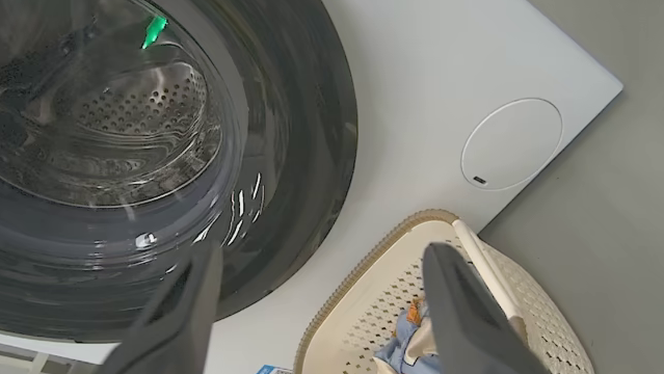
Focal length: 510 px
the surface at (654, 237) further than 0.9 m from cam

No.

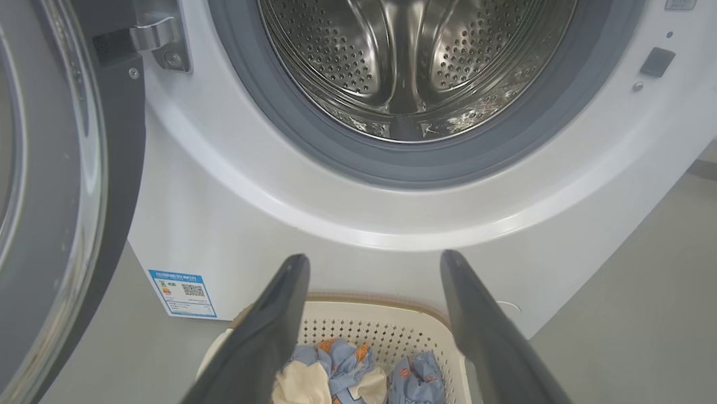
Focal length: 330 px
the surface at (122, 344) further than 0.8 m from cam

No.

